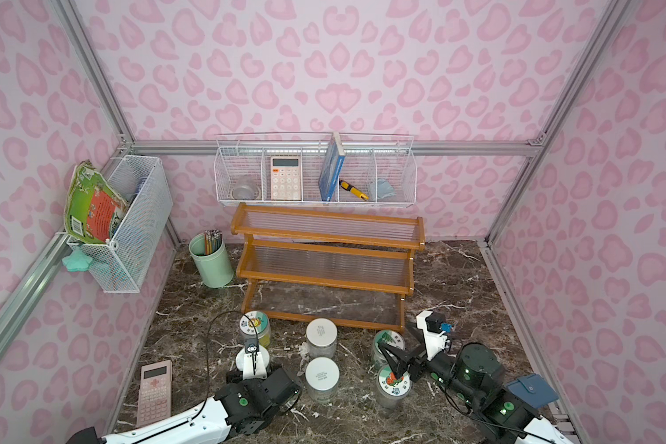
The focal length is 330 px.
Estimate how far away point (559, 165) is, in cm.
93.7
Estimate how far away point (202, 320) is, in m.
1.028
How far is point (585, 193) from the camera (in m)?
0.848
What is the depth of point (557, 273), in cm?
95.1
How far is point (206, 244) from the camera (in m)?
1.019
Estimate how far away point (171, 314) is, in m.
1.040
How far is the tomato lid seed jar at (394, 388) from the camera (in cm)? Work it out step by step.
Endpoints: (377, 385), (410, 390)
Physical span ≈ 7.8 cm
Apparent span = √((410 - 377)² + (390 - 385)²) = 33 px
Distance from the camera = focal length × physical span / apparent span = 330 × 7.8 / 33 = 78.0 cm
